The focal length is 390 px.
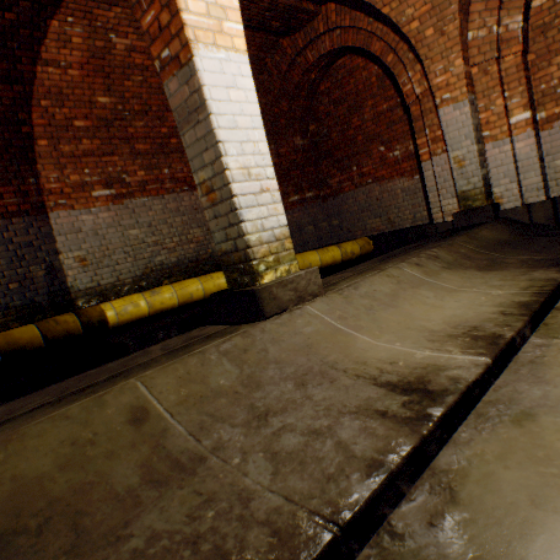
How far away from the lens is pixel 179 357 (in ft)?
7.68

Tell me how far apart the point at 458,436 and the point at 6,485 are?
177cm

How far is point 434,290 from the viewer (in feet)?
10.6

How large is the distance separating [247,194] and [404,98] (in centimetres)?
576

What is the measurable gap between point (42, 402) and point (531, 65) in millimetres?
6914

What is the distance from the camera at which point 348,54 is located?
7.83m

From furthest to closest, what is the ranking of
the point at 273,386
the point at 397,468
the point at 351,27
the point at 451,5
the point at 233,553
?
the point at 351,27, the point at 451,5, the point at 273,386, the point at 397,468, the point at 233,553

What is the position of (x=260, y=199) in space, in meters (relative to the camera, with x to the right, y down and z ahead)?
(-0.13, -0.59, 2.95)

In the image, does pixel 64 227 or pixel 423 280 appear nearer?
pixel 423 280

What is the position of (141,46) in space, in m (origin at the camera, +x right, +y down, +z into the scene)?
(-2.19, -3.78, 6.73)

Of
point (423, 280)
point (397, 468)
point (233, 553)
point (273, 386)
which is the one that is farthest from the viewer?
point (423, 280)

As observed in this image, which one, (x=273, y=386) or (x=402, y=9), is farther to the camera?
(x=402, y=9)

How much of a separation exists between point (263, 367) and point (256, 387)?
0.18 m

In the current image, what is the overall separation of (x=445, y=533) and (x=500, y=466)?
1.22 feet

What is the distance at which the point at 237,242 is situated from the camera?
2925 millimetres

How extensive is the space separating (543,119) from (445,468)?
5.99 meters

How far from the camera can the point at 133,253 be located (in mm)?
7410

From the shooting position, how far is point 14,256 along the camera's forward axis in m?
6.33

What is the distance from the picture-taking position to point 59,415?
73.7 inches

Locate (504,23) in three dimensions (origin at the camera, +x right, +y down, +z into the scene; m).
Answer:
(3.14, -3.57, 5.24)

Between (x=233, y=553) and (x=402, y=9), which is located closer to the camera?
(x=233, y=553)

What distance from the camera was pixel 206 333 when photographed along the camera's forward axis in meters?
2.87

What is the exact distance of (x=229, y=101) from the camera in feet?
9.31
